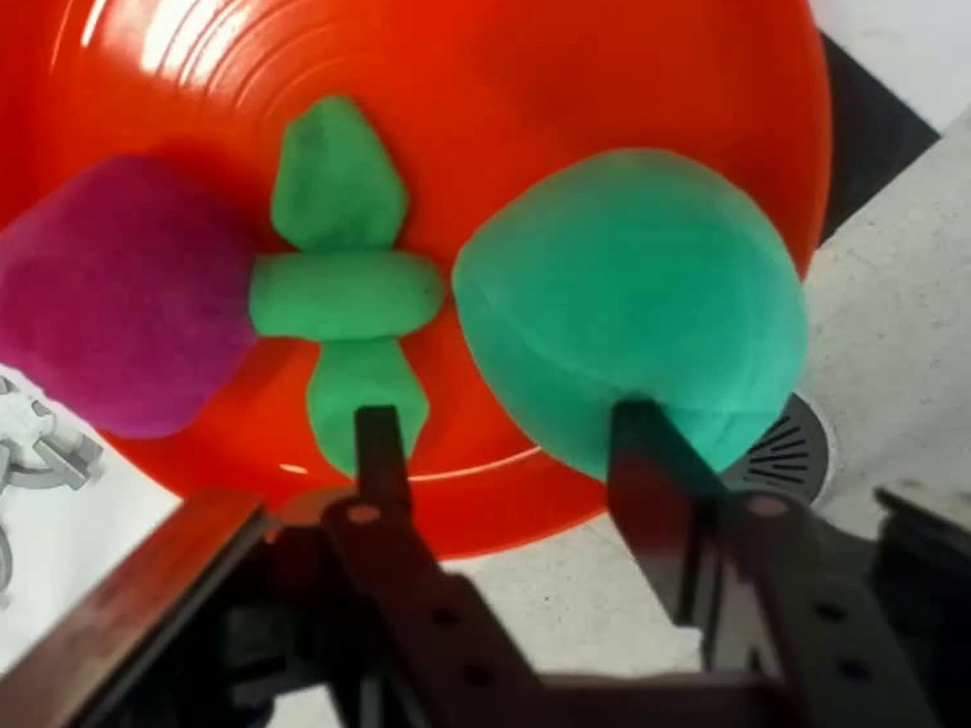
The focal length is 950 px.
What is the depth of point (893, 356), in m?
1.031
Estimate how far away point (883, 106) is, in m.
0.196
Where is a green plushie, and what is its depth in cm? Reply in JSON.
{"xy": [628, 292], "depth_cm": 16.2}
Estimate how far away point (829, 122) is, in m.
0.180
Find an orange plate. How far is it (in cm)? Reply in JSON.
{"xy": [553, 30], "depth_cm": 19.8}
